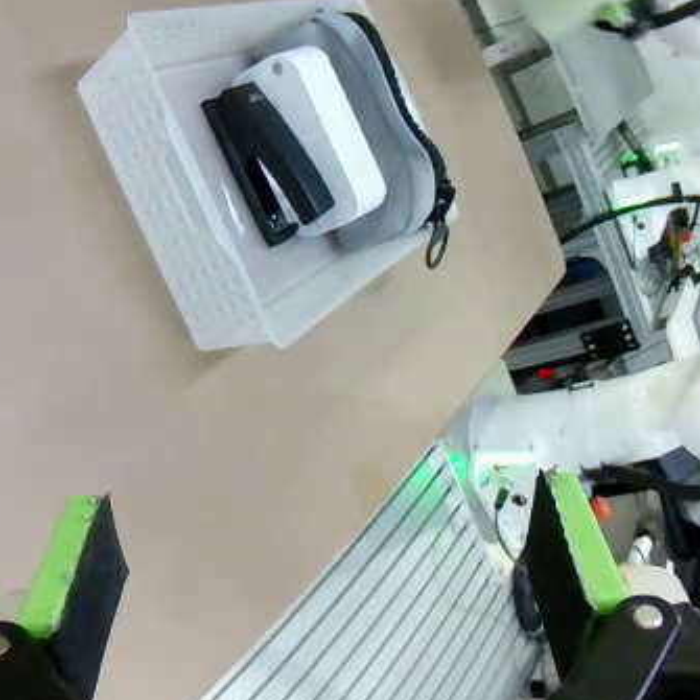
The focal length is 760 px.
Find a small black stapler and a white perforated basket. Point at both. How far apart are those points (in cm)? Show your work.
Small black stapler: pixel (258, 145), depth ≈ 53.6 cm
White perforated basket: pixel (239, 291), depth ≈ 43.8 cm
Gap across the image ≈ 10.2 cm
Depth gap = 53.6 − 43.8 = 9.8 cm
Total distance = √(gap across the image² + depth gap²) = √(10.2² + 9.8²) = 14.1 cm
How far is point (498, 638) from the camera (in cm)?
93.1
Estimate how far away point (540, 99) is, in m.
2.374
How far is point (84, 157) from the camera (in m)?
0.462
